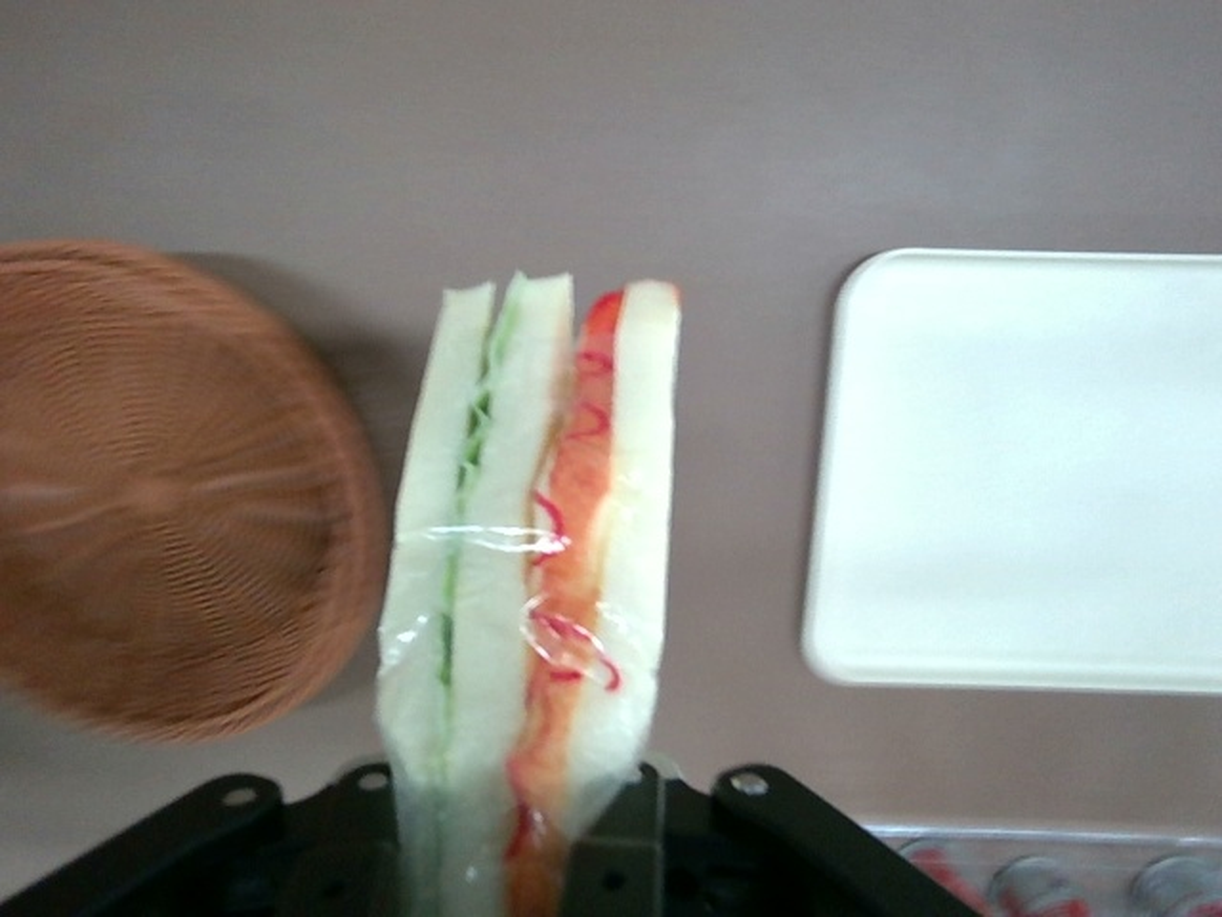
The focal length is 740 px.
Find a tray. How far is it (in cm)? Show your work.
Location: (1033, 469)
Endpoints: (1011, 687), (1022, 252)
Size in pixels = sqrt((1022 - 1011)^2 + (687 - 252)^2) = 435 px
Actual size: about 27.0 cm
Depth = focal length * actual size / size in pixels = 740 * 27.0 / 435 = 45.9 cm
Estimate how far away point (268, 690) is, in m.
0.438
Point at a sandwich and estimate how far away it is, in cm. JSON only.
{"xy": [529, 574], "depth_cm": 12.3}
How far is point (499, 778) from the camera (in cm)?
10.9
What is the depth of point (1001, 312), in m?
0.409
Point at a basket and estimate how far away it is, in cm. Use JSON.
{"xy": [165, 488], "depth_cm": 44.2}
